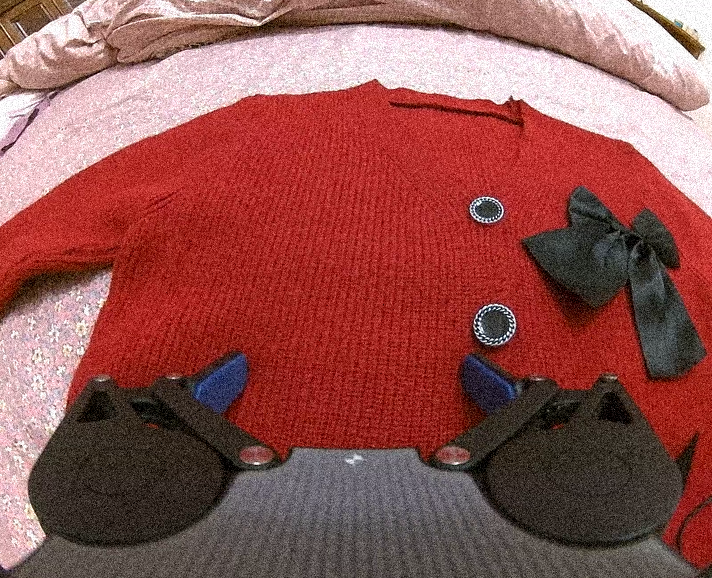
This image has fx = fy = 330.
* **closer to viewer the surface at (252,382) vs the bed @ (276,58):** the surface at (252,382)
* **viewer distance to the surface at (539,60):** 15.5 inches
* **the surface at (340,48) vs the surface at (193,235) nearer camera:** the surface at (193,235)
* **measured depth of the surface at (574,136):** 9.7 inches
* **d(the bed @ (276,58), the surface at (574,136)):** 14.3 inches
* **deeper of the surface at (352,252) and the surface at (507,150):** the surface at (507,150)
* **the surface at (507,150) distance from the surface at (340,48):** 11.2 inches
